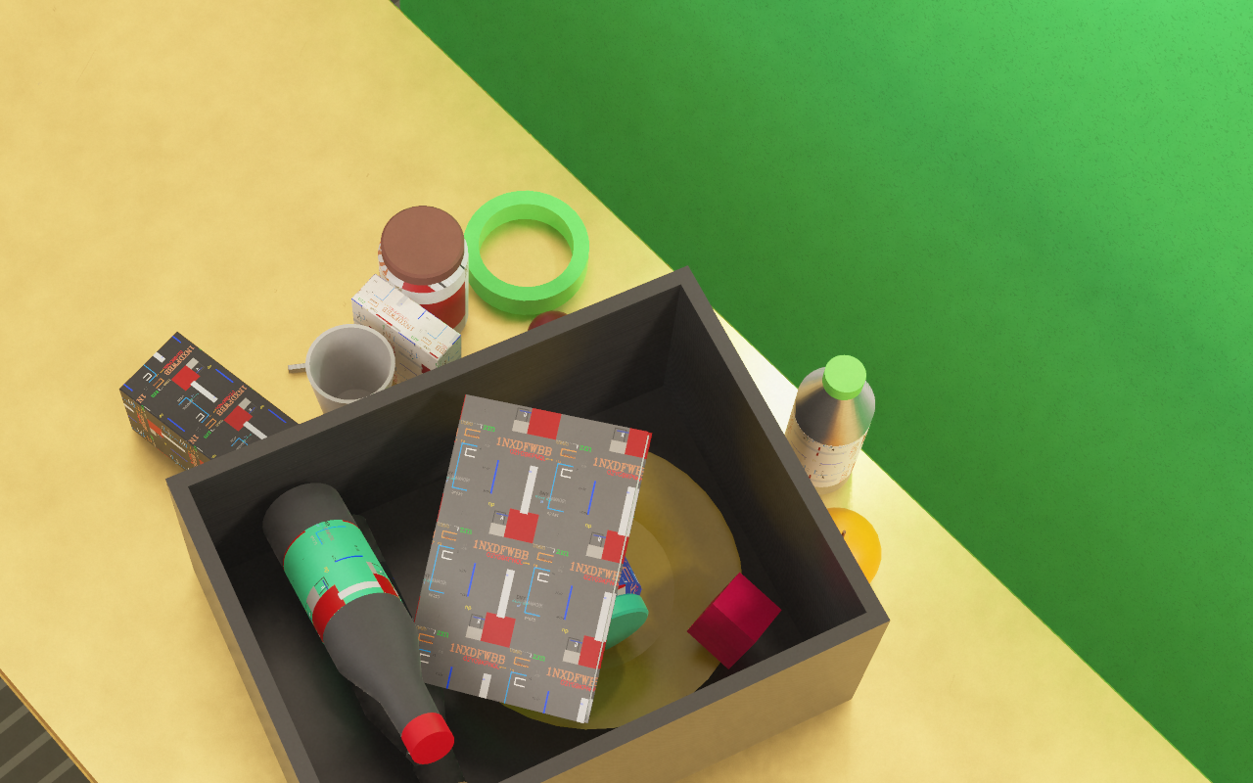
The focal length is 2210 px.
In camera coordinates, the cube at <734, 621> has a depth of 157 centimeters.
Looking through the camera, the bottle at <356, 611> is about 148 centimeters away.
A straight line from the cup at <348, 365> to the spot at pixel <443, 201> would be 19 centimeters long.
